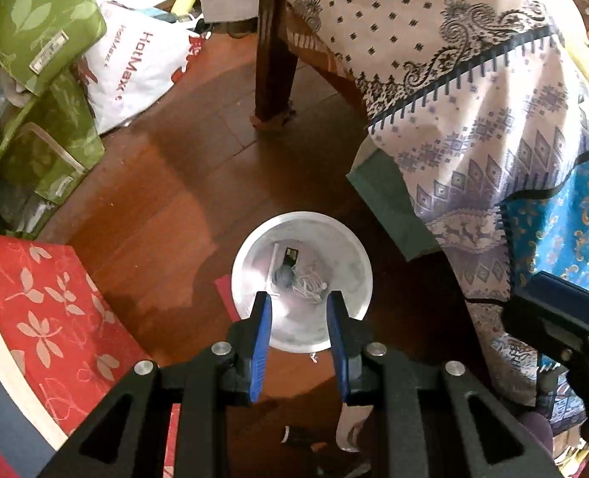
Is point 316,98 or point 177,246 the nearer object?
point 177,246

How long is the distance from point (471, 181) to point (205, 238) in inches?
18.46

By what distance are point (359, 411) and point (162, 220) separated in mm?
567

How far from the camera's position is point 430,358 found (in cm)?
54.0

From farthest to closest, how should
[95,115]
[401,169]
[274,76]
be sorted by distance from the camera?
[95,115] → [274,76] → [401,169]

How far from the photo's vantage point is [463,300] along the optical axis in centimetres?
56.6

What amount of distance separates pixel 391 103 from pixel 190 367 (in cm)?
20.8

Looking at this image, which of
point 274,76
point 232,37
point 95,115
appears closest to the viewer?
point 274,76

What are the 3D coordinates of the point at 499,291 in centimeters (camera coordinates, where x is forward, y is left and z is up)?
(20.1, -20.9, -5.5)

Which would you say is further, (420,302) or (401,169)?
(420,302)

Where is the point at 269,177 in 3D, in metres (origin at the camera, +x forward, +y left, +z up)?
(0.540, 0.052, 0.131)

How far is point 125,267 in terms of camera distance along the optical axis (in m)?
0.47

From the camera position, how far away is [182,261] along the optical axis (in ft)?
1.63

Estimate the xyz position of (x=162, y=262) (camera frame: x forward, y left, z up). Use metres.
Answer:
(0.489, 0.274, -0.050)

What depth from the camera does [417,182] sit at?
195 mm

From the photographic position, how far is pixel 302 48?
0.23 m

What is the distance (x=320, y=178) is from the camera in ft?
1.82

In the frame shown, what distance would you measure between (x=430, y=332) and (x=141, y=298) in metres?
0.67

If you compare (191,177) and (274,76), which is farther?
(191,177)

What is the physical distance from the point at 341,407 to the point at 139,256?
0.56m

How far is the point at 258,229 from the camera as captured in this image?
329 millimetres

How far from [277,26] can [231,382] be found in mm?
373

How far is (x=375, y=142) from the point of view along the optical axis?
0.20 m
